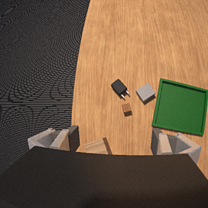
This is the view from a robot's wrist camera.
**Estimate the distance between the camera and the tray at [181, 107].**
15.9 in

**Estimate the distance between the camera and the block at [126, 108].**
16.4 in

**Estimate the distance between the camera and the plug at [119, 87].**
17.0 in

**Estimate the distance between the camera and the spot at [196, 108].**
15.5 in

